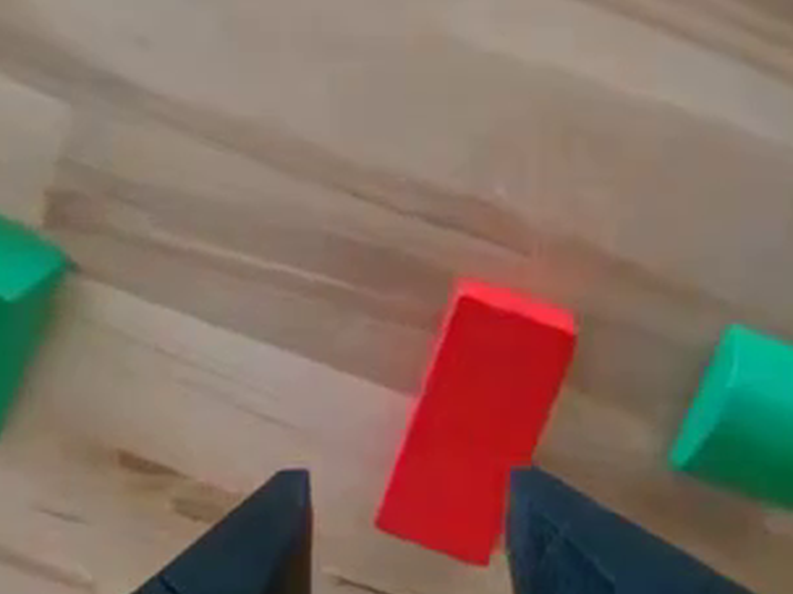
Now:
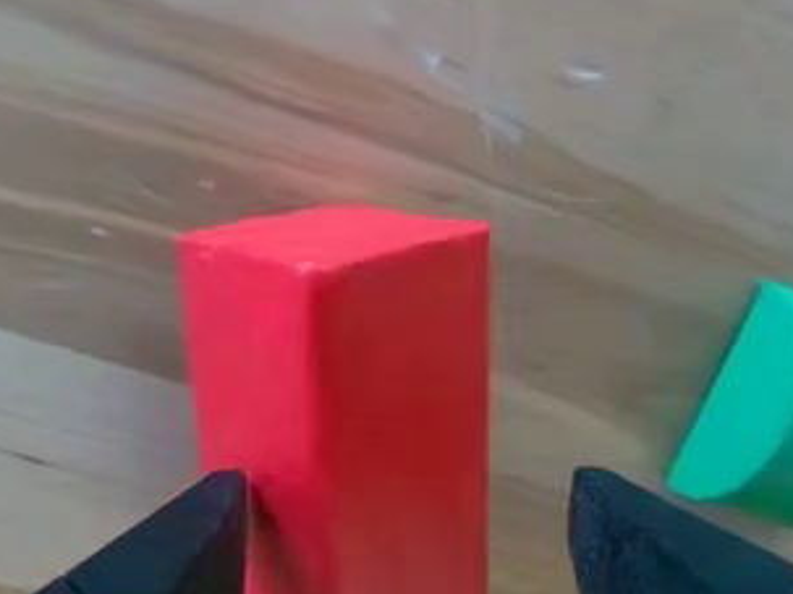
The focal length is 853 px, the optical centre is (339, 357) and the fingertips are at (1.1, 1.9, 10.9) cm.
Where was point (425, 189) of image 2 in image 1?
[513, 269]
